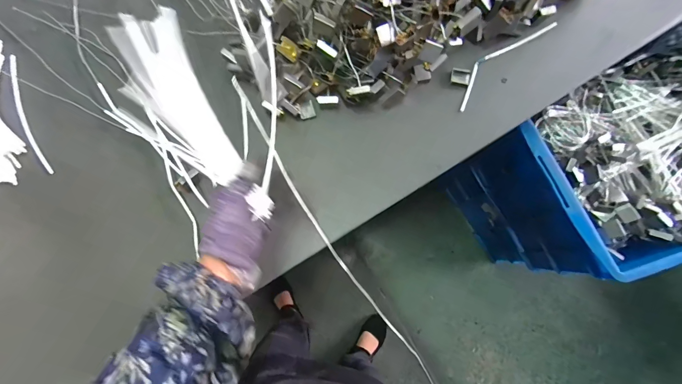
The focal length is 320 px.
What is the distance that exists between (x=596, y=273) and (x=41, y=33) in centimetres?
111.0

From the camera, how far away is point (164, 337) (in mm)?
300

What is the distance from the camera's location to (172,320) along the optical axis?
1.016ft

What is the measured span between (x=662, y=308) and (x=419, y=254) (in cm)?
81.5

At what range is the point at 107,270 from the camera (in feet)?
1.85

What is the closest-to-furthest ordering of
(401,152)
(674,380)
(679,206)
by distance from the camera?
(401,152)
(679,206)
(674,380)

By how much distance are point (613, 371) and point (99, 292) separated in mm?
1415

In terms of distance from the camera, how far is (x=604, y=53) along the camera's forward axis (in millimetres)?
565

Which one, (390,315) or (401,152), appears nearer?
(401,152)

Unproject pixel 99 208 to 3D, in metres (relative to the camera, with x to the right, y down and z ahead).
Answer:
(-0.413, 0.028, 0.545)

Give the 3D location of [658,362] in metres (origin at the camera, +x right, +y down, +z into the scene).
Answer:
(1.008, 0.541, 1.011)

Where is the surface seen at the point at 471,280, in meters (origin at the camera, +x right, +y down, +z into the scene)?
(0.479, 0.323, 1.166)

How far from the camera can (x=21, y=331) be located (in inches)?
19.36

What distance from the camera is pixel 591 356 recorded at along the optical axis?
3.333 ft

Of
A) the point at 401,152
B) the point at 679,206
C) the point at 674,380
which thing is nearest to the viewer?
the point at 401,152

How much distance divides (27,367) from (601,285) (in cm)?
144.4

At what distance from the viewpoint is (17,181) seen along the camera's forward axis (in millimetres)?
538

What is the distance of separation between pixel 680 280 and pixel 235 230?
4.752 ft

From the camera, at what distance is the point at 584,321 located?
3.411 feet

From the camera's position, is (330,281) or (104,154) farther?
(330,281)

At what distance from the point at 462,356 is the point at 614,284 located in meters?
0.53

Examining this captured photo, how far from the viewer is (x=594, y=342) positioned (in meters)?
1.02

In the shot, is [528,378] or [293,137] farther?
[528,378]
